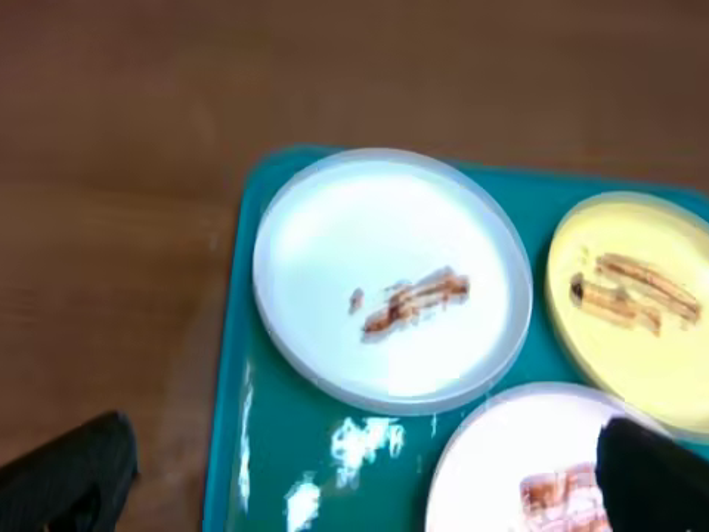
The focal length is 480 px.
In this image, the depth of the tray at pixel (313, 458) is roughly 10.6 inches.
In this image, the depth of the back white plate at pixel (392, 274) is roughly 13.0 inches.
In this image, the depth of the spot at (535, 237) is roughly 14.6 inches.
In this image, the depth of the spot at (3, 55) is roughly 14.6 inches.
